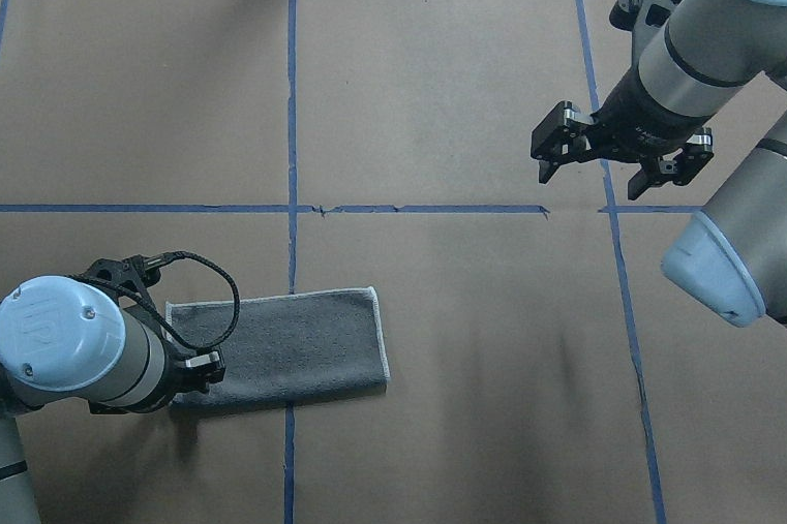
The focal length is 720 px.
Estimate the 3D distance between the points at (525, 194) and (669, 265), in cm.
41.4
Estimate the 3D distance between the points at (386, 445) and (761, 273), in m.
0.426
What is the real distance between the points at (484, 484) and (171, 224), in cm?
47.6
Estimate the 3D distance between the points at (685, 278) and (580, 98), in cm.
54.2
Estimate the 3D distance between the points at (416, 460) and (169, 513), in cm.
27.1
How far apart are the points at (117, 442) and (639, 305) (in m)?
0.622
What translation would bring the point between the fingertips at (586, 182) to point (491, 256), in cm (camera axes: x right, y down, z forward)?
-5.9, 6.8, 14.7
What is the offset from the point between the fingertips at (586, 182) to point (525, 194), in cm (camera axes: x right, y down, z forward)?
-1.0, -1.1, 17.2
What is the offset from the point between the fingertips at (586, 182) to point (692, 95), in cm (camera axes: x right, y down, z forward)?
0.2, -3.3, -19.8
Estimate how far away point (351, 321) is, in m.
0.840
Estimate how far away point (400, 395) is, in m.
0.817
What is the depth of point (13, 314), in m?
0.479
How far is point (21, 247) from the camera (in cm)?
87.5
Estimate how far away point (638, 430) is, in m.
0.800
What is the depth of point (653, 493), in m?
0.781
